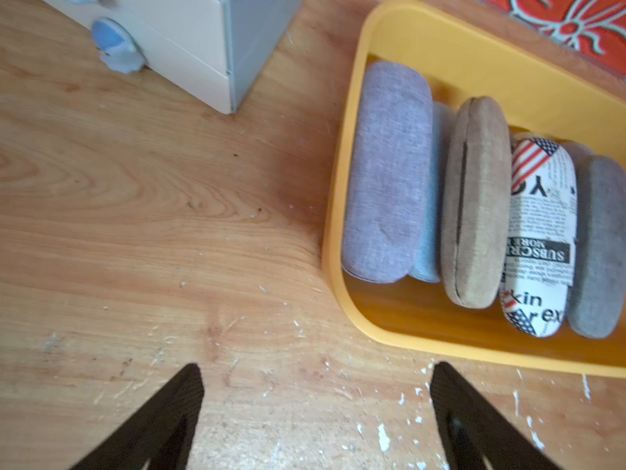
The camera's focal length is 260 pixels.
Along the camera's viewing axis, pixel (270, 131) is 0.238m out.
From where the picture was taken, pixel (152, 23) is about 0.160m away.
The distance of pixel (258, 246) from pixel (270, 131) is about 0.099m.
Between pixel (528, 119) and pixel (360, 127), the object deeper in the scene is pixel (528, 119).
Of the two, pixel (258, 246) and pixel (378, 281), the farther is pixel (258, 246).
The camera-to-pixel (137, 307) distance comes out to 0.195m.
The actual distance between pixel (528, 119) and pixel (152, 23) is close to 0.366m.
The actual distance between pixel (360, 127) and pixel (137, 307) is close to 0.204m.
